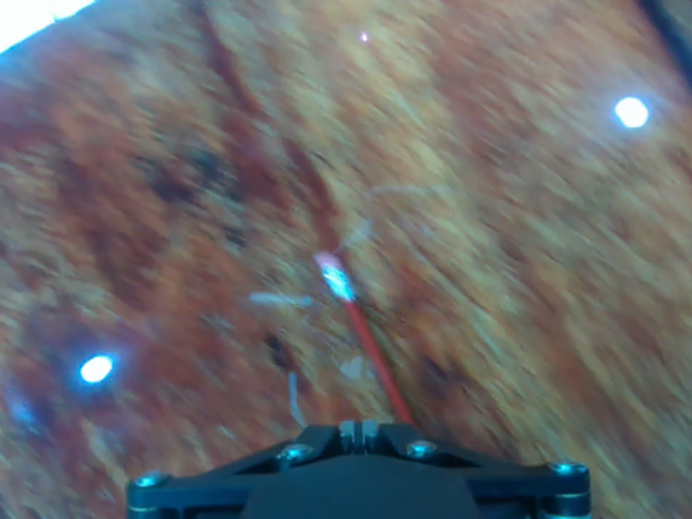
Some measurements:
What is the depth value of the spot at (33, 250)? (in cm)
29.3 centimeters.

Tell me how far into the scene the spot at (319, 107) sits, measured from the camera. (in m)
0.281 meters.

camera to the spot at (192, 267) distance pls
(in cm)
29.0 centimeters.

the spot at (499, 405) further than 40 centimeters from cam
No.

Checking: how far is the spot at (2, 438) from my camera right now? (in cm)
30.2 centimeters.

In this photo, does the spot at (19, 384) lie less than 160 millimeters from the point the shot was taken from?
No.

